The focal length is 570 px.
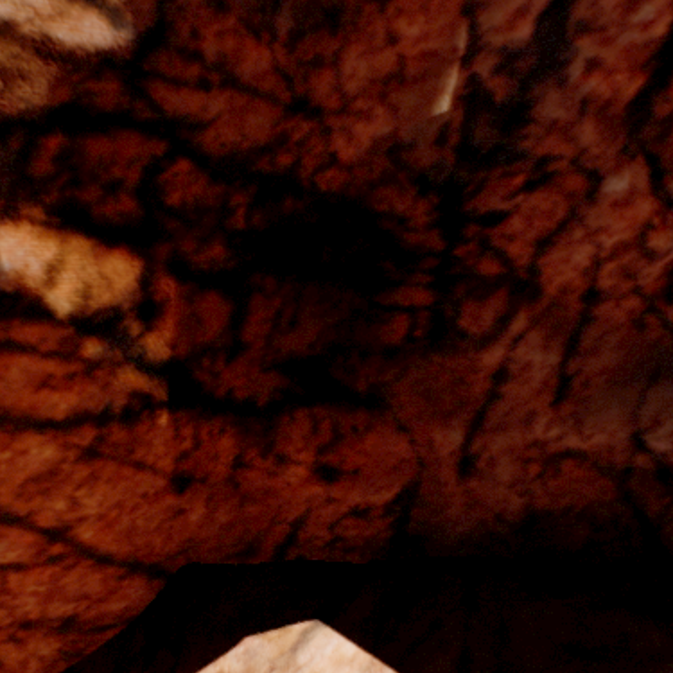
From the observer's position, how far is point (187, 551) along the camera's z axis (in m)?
4.57

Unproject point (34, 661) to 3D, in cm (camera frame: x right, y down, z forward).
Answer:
(-256, 275, 437)

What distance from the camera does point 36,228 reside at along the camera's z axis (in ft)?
11.8

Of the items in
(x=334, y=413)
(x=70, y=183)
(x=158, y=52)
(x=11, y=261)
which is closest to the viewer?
(x=11, y=261)

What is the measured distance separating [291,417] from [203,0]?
301cm

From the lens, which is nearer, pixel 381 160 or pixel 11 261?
pixel 11 261

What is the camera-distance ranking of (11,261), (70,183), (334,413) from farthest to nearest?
1. (334,413)
2. (70,183)
3. (11,261)

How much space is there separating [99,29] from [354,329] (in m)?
2.85

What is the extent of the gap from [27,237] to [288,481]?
100.0 inches

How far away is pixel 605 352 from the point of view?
441cm

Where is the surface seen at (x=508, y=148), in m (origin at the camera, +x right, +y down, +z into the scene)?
(1.25, -1.33, 4.56)

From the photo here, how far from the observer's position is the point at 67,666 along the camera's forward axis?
4502mm

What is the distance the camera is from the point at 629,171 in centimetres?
446

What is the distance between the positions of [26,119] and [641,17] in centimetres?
412

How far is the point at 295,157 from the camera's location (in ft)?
14.4

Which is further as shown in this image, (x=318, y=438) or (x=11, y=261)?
(x=318, y=438)

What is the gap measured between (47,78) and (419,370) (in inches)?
129

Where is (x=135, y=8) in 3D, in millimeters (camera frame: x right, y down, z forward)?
(-1353, -2128, 4186)

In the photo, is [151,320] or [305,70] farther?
[305,70]

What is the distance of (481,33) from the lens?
447cm

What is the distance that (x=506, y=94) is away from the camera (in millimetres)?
4481

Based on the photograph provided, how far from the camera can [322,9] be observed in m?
4.43

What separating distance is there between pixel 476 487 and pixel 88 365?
9.97 ft
